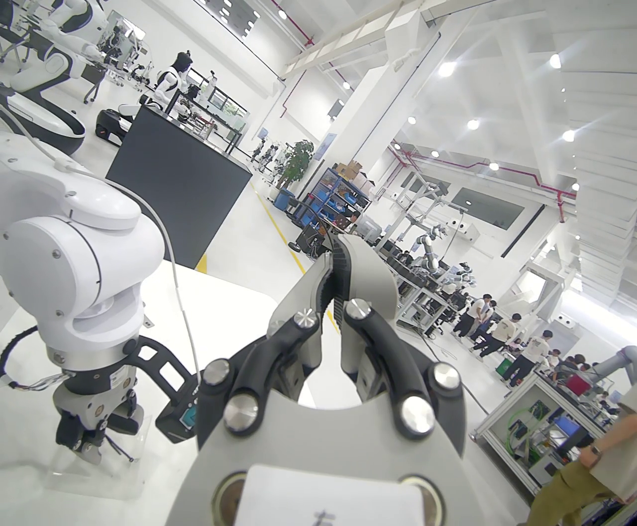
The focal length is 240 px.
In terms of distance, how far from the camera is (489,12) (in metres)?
3.004

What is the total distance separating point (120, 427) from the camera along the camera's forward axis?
0.253m

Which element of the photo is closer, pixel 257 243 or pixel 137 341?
pixel 137 341

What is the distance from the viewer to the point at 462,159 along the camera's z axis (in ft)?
21.316

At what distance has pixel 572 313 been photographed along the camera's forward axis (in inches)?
204.61

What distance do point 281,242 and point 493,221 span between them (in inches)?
218.39

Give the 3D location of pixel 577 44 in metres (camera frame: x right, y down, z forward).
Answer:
(2.877, -2.423, 2.428)

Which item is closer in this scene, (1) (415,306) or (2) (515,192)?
(1) (415,306)

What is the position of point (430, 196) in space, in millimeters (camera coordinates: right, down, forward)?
(2838, -1557, 6586)

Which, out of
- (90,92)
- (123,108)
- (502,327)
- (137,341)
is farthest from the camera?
(502,327)

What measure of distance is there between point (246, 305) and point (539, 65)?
16.330 ft

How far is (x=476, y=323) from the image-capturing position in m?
5.380

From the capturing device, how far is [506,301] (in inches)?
218.00

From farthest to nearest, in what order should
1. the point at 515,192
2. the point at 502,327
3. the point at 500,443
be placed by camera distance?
the point at 515,192, the point at 502,327, the point at 500,443

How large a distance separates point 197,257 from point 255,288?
2.358 ft

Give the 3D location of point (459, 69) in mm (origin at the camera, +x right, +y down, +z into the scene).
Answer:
(2461, -3450, 4338)

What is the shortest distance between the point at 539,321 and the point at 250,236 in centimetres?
618.0

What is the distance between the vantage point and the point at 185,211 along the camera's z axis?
168.5cm

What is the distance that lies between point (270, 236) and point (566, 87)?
496.1 centimetres

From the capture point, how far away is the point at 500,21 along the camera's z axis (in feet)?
9.697

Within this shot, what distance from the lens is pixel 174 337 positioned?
49.5cm

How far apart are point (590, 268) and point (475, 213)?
9.339 ft
